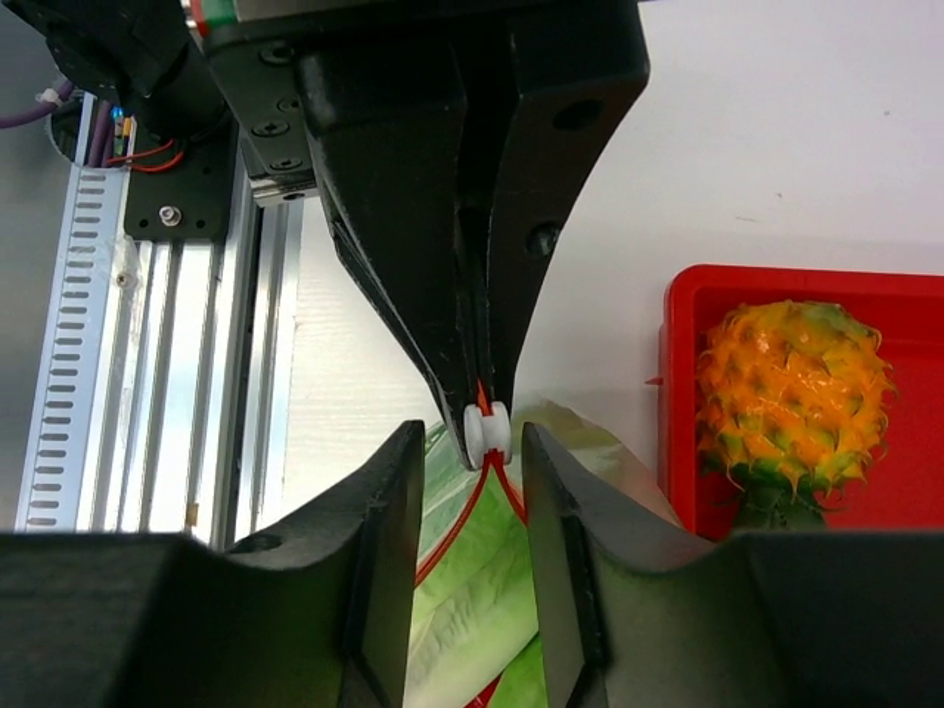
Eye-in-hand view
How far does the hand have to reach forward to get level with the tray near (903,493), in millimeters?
91 millimetres
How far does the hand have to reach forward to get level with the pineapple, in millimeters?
95 millimetres
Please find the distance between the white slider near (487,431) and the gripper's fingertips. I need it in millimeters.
10 millimetres
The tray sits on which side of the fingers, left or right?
right
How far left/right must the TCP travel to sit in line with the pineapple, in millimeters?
right: 161 millimetres
